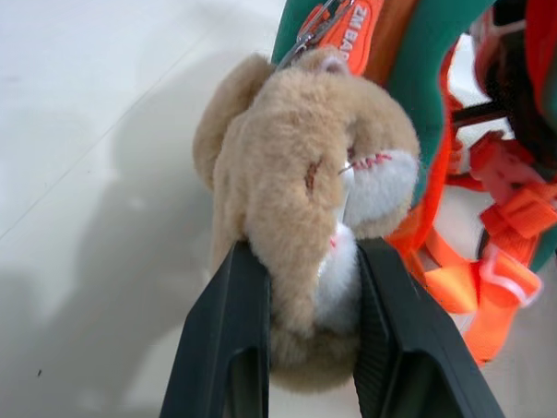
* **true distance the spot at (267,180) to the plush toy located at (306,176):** 0.8 cm
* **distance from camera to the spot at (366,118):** 8.0 cm
